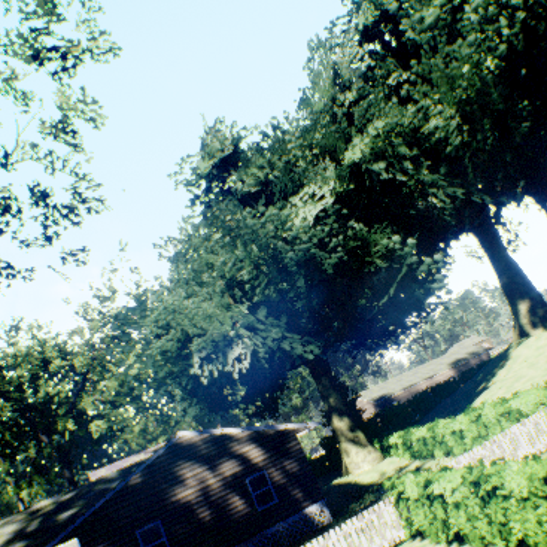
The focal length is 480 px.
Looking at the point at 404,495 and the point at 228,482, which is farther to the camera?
the point at 228,482

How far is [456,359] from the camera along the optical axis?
65896 mm

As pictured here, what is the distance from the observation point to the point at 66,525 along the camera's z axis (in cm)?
2071

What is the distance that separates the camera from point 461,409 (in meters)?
33.2

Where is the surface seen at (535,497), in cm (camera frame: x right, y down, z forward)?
(491, 420, 803)

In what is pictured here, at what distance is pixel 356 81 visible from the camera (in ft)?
98.9

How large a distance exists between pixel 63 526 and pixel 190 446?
5.94 metres

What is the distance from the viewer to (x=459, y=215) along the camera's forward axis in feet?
111

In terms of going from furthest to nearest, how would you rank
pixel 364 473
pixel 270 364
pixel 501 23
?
pixel 270 364, pixel 364 473, pixel 501 23

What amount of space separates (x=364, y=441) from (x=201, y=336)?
1376 cm

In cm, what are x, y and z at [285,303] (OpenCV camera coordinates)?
(85, 193, 2879)

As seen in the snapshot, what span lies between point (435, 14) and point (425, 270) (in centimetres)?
1395

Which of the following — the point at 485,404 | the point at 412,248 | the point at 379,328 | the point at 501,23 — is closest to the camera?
the point at 501,23

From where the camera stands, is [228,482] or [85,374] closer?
[228,482]

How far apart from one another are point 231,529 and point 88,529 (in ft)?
19.3

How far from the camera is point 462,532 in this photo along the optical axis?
10.7 meters

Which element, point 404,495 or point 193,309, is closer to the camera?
point 404,495

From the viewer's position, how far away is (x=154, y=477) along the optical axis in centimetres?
2139

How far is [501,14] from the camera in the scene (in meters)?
15.0

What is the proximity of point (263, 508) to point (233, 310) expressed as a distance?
12.4 m

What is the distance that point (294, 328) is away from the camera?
3076cm

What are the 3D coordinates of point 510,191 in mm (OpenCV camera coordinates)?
(17682, -5995, 34162)

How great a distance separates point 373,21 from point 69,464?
40.5 meters
